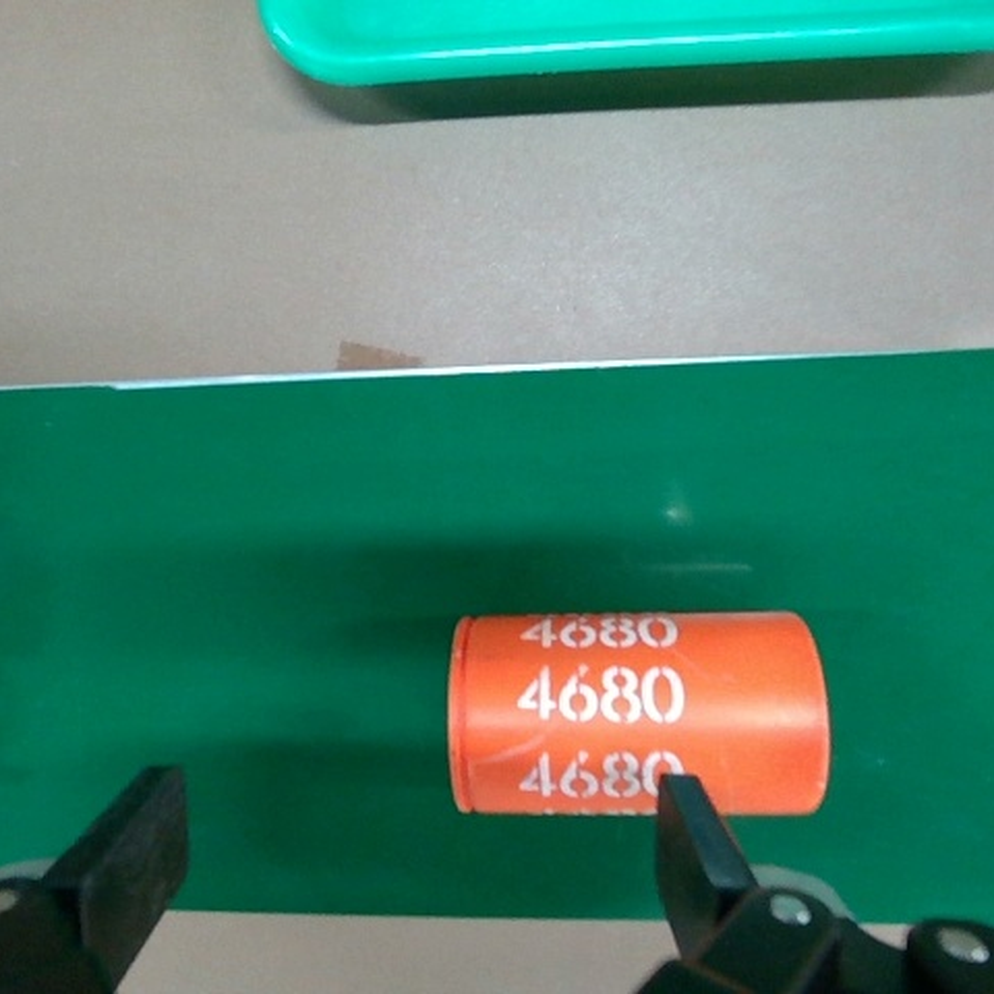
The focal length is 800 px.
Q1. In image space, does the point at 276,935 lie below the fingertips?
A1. Yes

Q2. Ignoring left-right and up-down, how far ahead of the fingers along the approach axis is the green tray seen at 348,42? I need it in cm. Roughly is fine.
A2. Approximately 11 cm

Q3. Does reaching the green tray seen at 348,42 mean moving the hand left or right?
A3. Left

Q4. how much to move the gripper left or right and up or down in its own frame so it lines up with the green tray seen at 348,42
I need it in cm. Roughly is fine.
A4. Left: 3 cm / up: 19 cm

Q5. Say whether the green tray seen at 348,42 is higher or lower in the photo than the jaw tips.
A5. Higher

